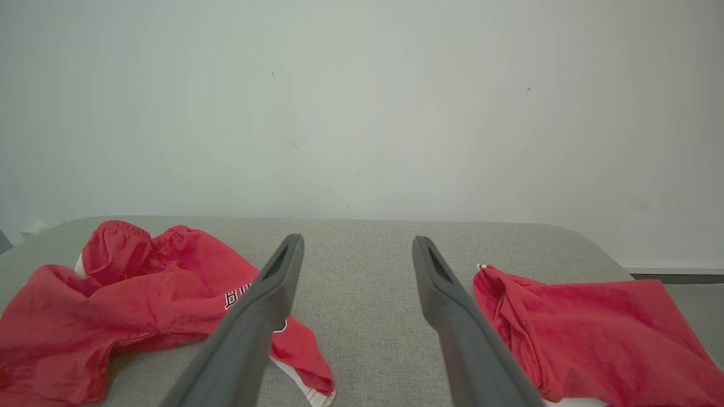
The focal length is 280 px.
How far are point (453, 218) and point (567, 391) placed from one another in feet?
1.888

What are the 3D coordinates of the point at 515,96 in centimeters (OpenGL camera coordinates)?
(34.6, 28.7, -59.1)

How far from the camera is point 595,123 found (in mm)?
595

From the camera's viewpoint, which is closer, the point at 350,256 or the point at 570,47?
the point at 350,256

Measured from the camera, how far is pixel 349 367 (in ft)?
0.826

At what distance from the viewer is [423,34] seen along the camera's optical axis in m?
0.557

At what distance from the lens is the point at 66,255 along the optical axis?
1.407ft

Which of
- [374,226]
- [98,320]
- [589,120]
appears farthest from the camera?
[589,120]

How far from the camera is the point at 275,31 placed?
0.585 meters

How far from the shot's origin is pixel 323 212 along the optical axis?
2.615 feet

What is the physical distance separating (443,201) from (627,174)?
449 mm

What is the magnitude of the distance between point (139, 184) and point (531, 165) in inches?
43.45

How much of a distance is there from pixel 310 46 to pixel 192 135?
39.4cm

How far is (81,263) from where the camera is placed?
0.275 m

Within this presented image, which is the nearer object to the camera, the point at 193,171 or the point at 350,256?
the point at 350,256

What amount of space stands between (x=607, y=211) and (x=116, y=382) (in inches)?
39.55

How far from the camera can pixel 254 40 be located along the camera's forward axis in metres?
0.598

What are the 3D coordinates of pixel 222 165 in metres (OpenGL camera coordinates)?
(-0.378, 0.167, -0.759)

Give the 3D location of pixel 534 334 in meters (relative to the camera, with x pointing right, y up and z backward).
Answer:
(0.144, -0.088, -0.217)

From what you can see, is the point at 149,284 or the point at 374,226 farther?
the point at 374,226

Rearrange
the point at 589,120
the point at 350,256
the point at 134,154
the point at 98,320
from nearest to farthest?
1. the point at 98,320
2. the point at 350,256
3. the point at 589,120
4. the point at 134,154

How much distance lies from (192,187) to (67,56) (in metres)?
0.438

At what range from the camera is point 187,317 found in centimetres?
24.4
